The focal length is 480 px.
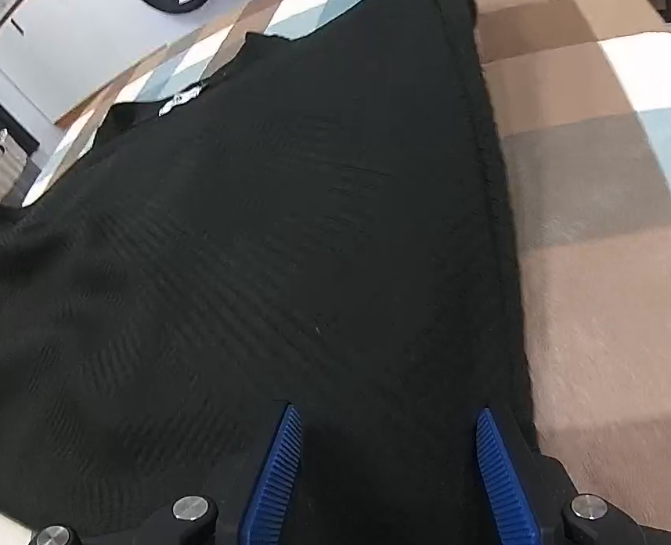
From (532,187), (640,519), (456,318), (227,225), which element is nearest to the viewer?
(640,519)

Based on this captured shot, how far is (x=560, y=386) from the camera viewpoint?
0.473ft

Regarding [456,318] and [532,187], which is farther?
[532,187]

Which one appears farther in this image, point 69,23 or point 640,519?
point 69,23

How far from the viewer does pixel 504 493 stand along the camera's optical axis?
0.283ft

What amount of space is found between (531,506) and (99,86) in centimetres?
351.1

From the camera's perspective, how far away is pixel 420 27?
26.2cm

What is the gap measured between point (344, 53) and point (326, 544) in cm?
27.3

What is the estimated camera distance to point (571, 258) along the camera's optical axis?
0.167 meters

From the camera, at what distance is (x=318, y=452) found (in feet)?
0.483

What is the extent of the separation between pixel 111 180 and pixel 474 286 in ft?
1.097

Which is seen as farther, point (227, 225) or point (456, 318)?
point (227, 225)

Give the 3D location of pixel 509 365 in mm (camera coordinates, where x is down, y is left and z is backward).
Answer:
(29, -54, -141)

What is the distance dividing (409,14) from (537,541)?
0.985 ft

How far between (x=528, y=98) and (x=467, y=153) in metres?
0.071

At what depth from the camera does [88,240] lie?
0.328 m

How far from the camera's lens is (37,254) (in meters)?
0.363

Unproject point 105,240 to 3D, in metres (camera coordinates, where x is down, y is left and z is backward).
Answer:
(-0.024, 0.165, -0.314)

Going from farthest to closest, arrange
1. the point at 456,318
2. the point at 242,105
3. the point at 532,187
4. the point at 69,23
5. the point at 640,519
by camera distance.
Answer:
the point at 69,23
the point at 242,105
the point at 532,187
the point at 456,318
the point at 640,519

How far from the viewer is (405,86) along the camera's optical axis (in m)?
0.238

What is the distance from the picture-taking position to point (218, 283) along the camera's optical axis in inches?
8.58

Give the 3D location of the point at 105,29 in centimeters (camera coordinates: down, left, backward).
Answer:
(-150.3, 145.4, -244.8)

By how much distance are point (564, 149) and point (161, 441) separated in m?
0.219
